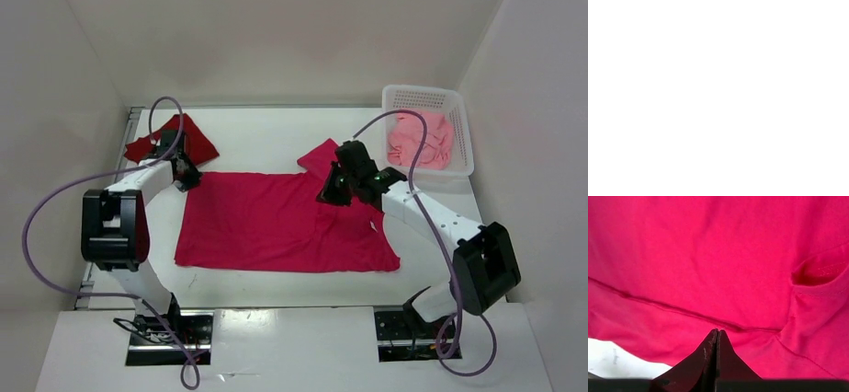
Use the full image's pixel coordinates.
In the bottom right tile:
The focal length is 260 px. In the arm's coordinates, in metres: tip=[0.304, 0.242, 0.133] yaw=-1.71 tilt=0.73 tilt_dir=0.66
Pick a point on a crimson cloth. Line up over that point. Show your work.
Crimson cloth: at (710, 226)
Spot straight below the gripper: (789, 283)
Error right in the image ≈ -0.088 m
Error up in the image ≈ 0.047 m
Image right, in the arm's axes = (cos(yaw), sin(yaw)) = (cos(-1.71), sin(-1.71)) = (-0.139, -0.990)
Image up, in the arm's axes = (-sin(yaw), cos(yaw)) = (0.990, -0.139)
Move = error right × image right + error up × image up = -0.088 × (-0.139, -0.990) + 0.047 × (0.990, -0.139) = (0.059, 0.081) m
New position = tip + move = (0.304, 0.242) + (0.059, 0.081) = (0.363, 0.323) m
Distance to move = √(0.059² + 0.081²) = 0.100 m
Lined up before moving (within 0.02 m)? 0.100 ≥ 0.02, so no
